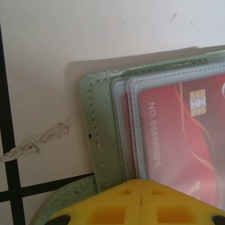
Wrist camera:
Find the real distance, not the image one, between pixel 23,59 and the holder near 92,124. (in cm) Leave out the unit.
3.2

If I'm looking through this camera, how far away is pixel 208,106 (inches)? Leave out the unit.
3.8

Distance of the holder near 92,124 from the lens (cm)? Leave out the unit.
8.8

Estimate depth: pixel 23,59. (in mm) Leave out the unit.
78

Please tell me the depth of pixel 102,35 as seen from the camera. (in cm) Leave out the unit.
8.5

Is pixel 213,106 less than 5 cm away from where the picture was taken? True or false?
false

